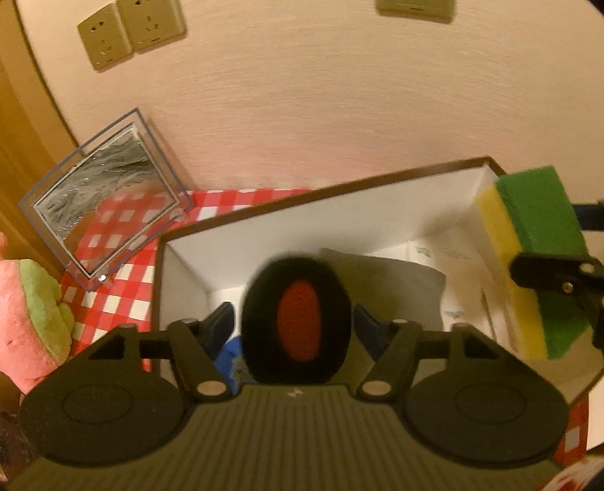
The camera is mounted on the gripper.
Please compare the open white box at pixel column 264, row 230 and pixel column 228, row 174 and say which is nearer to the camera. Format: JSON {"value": "open white box at pixel column 264, row 230"}
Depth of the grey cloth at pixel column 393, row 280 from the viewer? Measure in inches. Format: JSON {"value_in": 10.0}
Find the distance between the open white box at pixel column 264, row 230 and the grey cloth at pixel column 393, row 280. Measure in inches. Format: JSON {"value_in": 5.1}
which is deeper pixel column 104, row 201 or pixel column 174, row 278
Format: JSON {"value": "pixel column 104, row 201"}
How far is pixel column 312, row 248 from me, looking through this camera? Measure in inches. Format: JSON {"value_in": 11.4}
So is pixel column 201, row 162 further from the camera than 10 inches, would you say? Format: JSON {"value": true}
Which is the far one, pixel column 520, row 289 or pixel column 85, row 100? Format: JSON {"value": "pixel column 85, row 100"}
